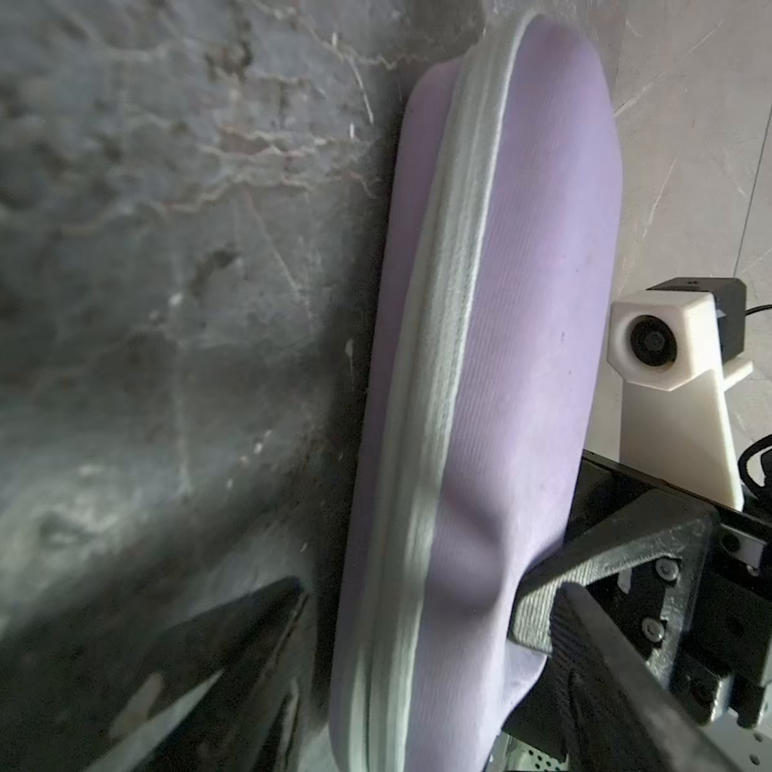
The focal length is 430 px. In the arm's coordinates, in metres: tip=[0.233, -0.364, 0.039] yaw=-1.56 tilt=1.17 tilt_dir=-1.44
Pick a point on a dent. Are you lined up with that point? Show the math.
Dent: at (475, 557)
Spot straight below the gripper: (331, 578)
Gap right in the picture ≈ -0.003 m
Gap up in the picture ≈ 0.021 m
Picture right, in the arm's axes = (cos(yaw), sin(yaw)) = (cos(-1.56), sin(-1.56)) = (0.011, -1.000)
Picture up, in the arm's axes = (-sin(yaw), cos(yaw)) = (1.000, 0.011)
Move = gap right * picture right + gap up * picture up = -0.003 * (0.011, -1.000) + 0.021 * (1.000, 0.011) = (0.021, 0.003) m
Goal = tip + move = (0.233, -0.364) + (0.021, 0.003) = (0.254, -0.361) m
Length of the move = sqrt(0.021^2 + 0.003^2) = 0.021 m
Lined up (within 0.02 m)? 0.021 >= 0.02, so no
